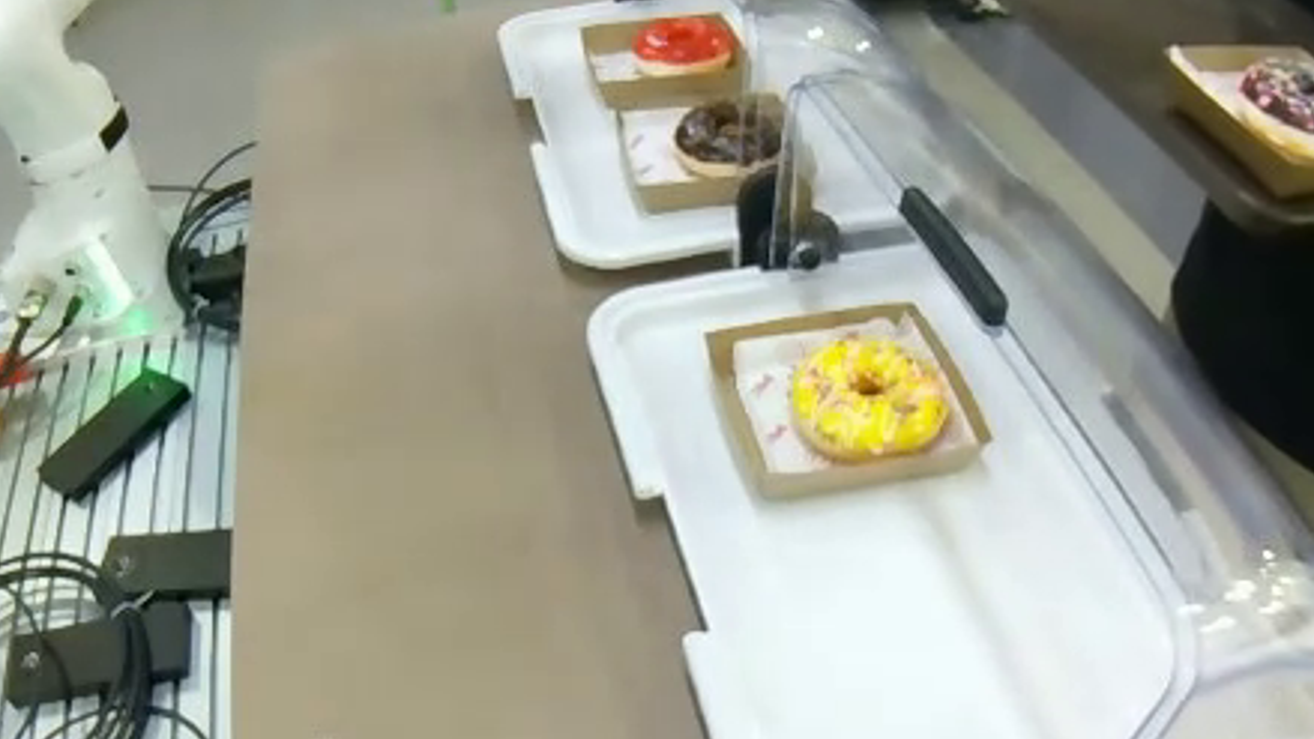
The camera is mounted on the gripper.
- If you stood opposite the camera facing the lens, which side is the yellow donut on, right or left?
Options: left | right
- left
- Hit the yellow donut sideways toward the nearest side edge of the frame. Which way is that, right or left?
Options: left | right
- right
- Does the cardboard box at x=944, y=459 come before or after the image centre in a left-to-right scan?
Options: before | after
- after
- A hand reaching in from which edge of the photo is less likely to knock the cardboard box at x=944, y=459, right or left?
Options: right | left
- left
